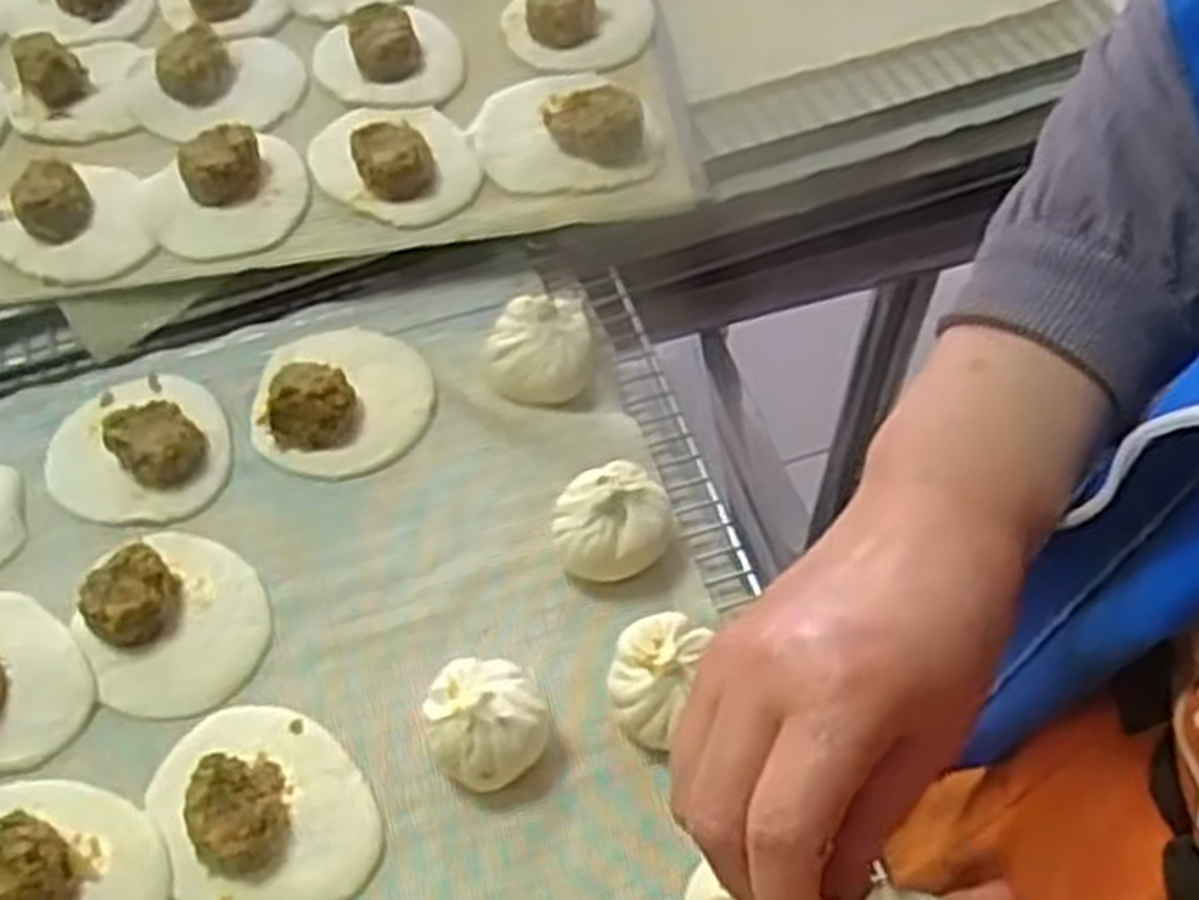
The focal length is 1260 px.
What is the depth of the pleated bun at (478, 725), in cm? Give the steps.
Edges: (485, 658), (485, 794)
Actual size ~ 5.9 cm
Apparent size = 794 - 658 = 136 px
Distance = focal length * actual size / apparent size = 1260 * 5.9 / 136 = 54.7 cm
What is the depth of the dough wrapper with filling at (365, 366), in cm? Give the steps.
Edges: (252, 404), (436, 403)
Actual size ~ 9.5 cm
Apparent size = sqrt((436 - 252)**2 + (404 - 403)**2) = 184 px
Distance = focal length * actual size / apparent size = 1260 * 9.5 / 184 = 65.1 cm
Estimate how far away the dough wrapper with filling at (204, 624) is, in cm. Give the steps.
Edges: (70, 625), (273, 625)
Actual size ~ 9.4 cm
Apparent size = 273 - 70 = 203 px
Distance = focal length * actual size / apparent size = 1260 * 9.4 / 203 = 58.3 cm
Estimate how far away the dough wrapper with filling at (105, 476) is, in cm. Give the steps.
Edges: (46, 449), (232, 449)
Actual size ~ 9.5 cm
Apparent size = 232 - 46 = 186 px
Distance = focal length * actual size / apparent size = 1260 * 9.5 / 186 = 64.4 cm
